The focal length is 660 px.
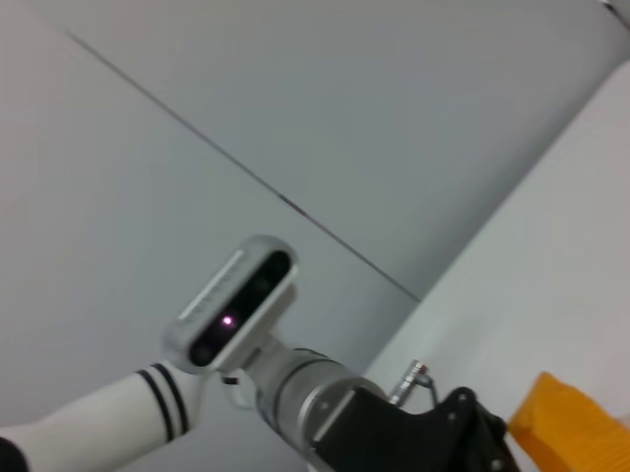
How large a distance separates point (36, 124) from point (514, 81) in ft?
1.853

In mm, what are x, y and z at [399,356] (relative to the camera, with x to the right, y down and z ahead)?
(98, 141, 771)

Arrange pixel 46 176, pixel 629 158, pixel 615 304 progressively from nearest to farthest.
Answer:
pixel 615 304 < pixel 629 158 < pixel 46 176

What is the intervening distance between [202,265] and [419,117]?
32.4 centimetres

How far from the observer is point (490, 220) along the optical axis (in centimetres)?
79.5

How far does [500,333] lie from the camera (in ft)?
2.107

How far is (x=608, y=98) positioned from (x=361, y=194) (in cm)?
30.3

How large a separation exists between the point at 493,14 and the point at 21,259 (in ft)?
2.057

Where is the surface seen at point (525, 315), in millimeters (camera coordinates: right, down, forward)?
(199, 75, 629)

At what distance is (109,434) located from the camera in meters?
0.492

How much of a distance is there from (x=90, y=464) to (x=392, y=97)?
526mm

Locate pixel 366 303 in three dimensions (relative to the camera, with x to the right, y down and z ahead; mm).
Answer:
(68, 89, 868)

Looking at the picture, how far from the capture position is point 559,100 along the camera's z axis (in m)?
0.830

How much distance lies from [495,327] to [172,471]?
0.460 m

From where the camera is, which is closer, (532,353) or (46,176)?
(532,353)

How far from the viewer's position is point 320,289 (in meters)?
0.851

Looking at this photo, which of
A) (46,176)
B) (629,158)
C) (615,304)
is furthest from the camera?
(46,176)

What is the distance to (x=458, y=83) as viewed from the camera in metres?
0.804

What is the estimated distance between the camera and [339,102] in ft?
2.587

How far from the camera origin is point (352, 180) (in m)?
0.818

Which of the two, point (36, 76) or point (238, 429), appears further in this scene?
point (238, 429)

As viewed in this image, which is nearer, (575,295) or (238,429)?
(575,295)

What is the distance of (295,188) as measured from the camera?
2.654 feet
